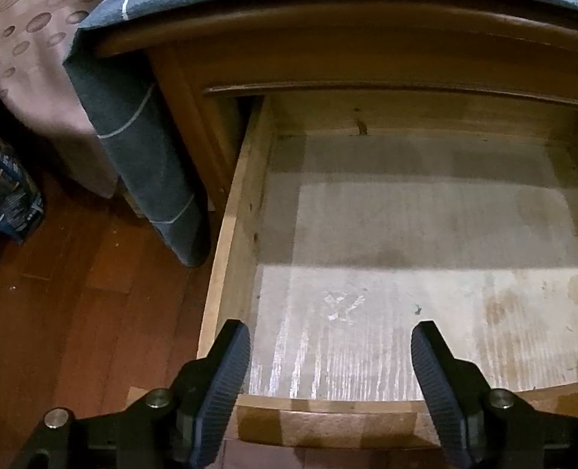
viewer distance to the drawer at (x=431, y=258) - 30.0 cm.
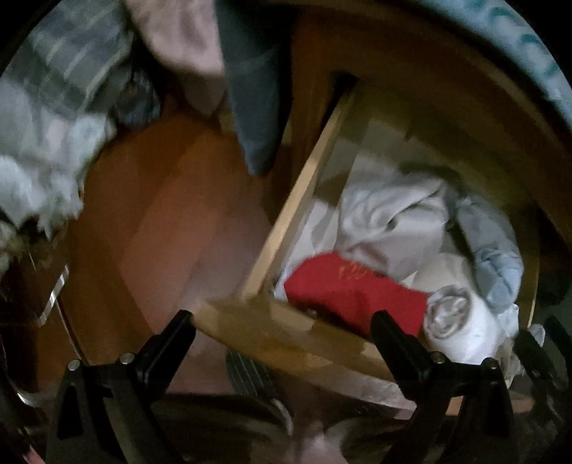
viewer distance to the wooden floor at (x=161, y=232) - 55.0 cm.
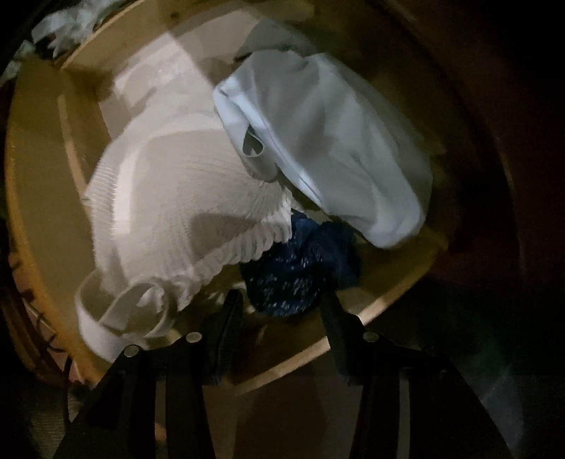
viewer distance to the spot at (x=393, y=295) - 12.5 cm.
